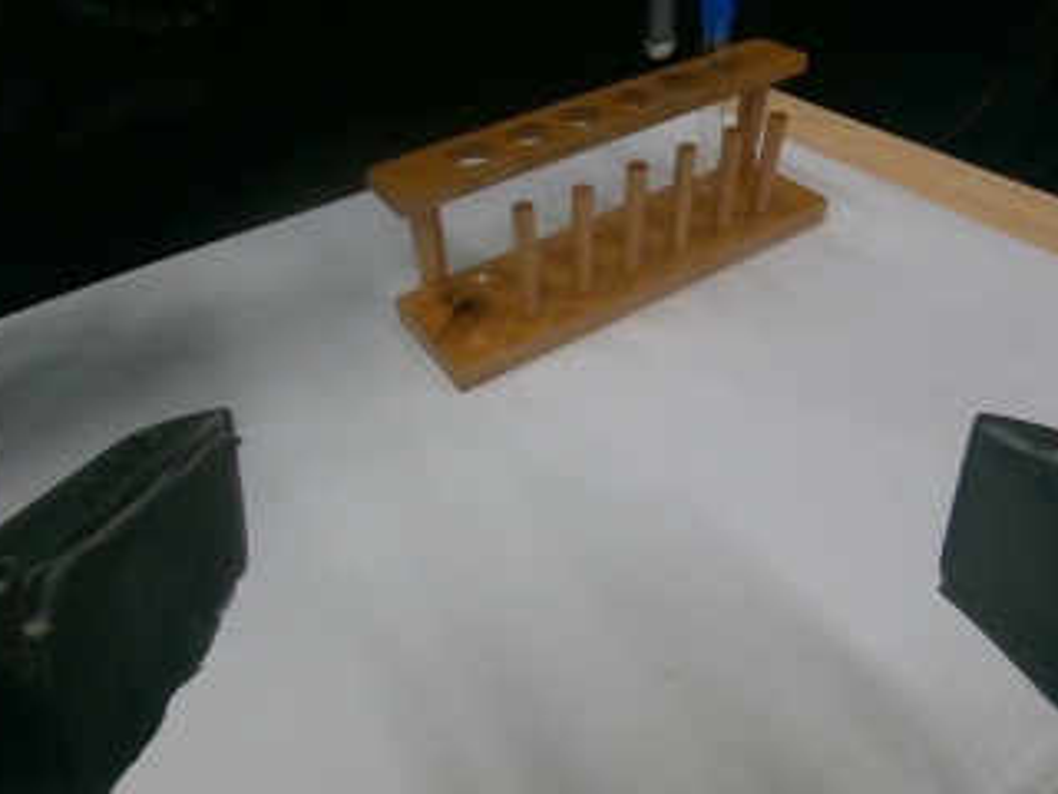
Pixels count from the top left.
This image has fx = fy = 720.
What would the wooden rack @ (x=490, y=312) measure tip to tip? Roughly is fine.
20 cm
